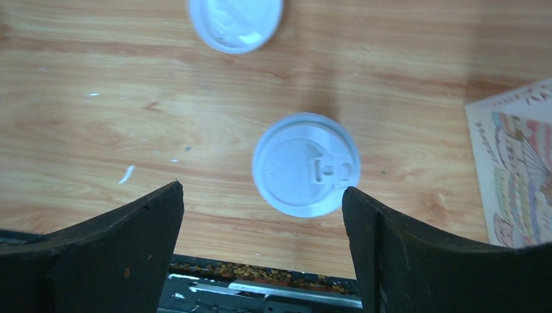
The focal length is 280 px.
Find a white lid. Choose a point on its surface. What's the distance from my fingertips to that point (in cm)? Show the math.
Where the fingertips would meet: pixel (262, 188), depth ~ 14.9 cm
White lid: pixel (305, 156), depth ~ 22.3 cm
Ahead = object depth - fingertip depth = 22.3 - 14.9 = 7.4 cm
Right of the fingertips ~ 3.2 cm
Down from the fingertips ~ -1.7 cm
Straight-line distance = sqrt(ahead**2 + right**2 + down**2) = sqrt(7.4**2 + 3.2**2 + (-1.7)**2) = 8.2 cm
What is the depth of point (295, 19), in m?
0.29
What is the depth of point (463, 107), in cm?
29.5
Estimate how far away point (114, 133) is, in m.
0.35
